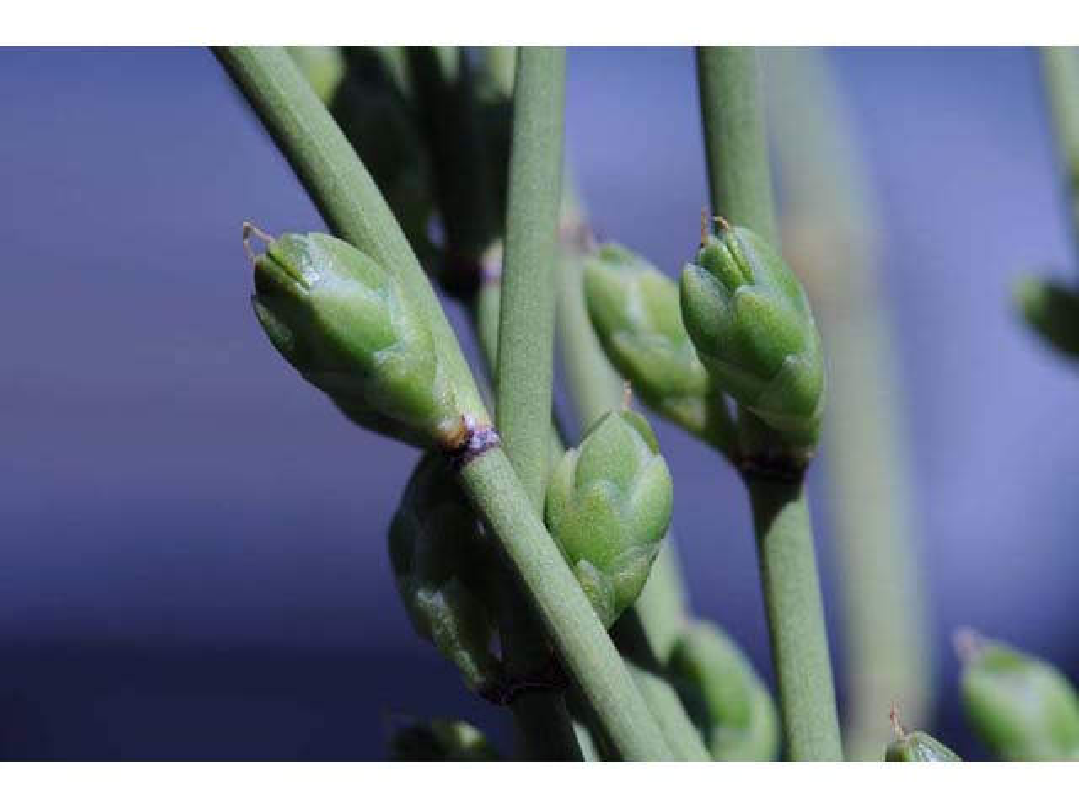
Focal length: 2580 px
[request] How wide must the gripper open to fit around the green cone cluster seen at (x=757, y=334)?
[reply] 0.2 inches
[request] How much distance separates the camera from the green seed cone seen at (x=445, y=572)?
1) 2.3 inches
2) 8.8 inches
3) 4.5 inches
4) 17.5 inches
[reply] 3
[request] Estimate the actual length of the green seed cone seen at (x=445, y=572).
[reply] 0.4 inches
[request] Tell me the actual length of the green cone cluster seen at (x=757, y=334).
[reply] 0.4 inches
